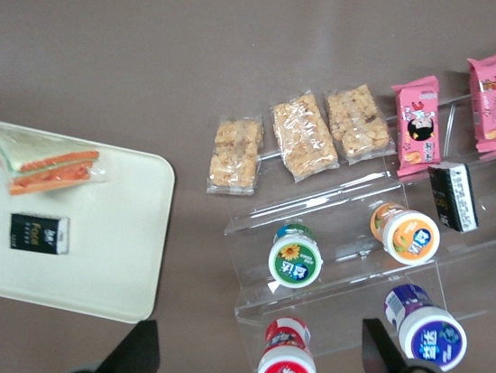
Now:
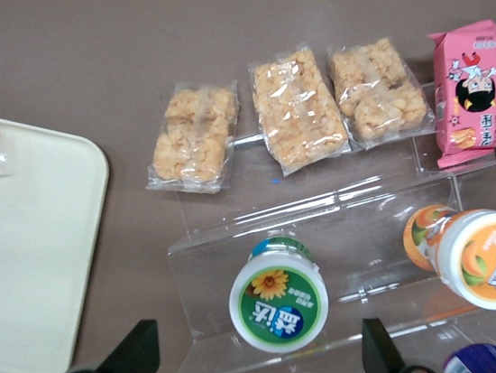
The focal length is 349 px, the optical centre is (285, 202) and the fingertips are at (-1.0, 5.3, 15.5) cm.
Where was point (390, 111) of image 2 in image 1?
[365, 140]
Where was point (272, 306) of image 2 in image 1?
[291, 263]
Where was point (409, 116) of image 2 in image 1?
[378, 143]
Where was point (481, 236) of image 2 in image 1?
[403, 225]
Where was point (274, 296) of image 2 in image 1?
[292, 258]
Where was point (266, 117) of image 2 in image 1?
[283, 142]
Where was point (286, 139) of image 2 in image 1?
[296, 157]
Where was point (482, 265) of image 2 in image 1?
[404, 241]
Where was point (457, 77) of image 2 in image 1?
[408, 118]
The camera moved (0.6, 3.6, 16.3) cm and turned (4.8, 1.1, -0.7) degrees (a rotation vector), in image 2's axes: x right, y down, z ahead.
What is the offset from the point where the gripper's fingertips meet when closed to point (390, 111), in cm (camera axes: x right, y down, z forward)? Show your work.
Same point in image 1: (365, 140)
Lens distortion: small
With the camera's turn undone = (365, 140) rotated by (-4.8, -1.1, 0.7) degrees = (358, 171)
Shift in y = 171 - 111 = 60 px
Pixels from centre = 171 - 202 = -31 px
Depth = (focal length * move down - pixels from centre * move ahead) / shift = (349 * 3.6 - (-31) * 16.3) / 60 = (1256.4 - (-505.3)) / 60 = 1761.7 / 60 = 29.4 cm
Right of the camera = (x - centre x) * depth / focal length = (390 - 285) * 29.4 / 349 = 8.8 cm
Down from the camera = (y - centre y) * depth / focal length = (111 - 202) * 29.4 / 349 = -7.7 cm
From the fingertips = (right, down, depth) - fingertips = (8.8, -7.7, 29.4) - (-1.0, 5.3, 15.5) = (9.8, -13.0, 13.9) cm
Would the fingertips close on that exact spot? no
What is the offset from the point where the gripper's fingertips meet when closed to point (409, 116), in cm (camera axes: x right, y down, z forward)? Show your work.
Same point in image 1: (378, 143)
Lens distortion: small
With the camera's turn undone = (378, 143) rotated by (-4.8, -1.1, 0.7) degrees = (370, 174)
Shift in y = 174 - 116 = 58 px
Pixels from centre = 174 - 202 = -28 px
Depth = (focal length * move down - pixels from centre * move ahead) / shift = (349 * 3.6 - (-28) * 16.3) / 58 = (1256.4 - (-456.4)) / 58 = 1712.8 / 58 = 29.5 cm
Right of the camera: about 10.6 cm
Down from the camera: about -7.4 cm
From the fingertips = (right, down, depth) - fingertips = (10.6, -7.4, 29.5) - (-1.0, 5.3, 15.5) = (11.6, -12.7, 14.0) cm
Would the fingertips close on that exact spot? no
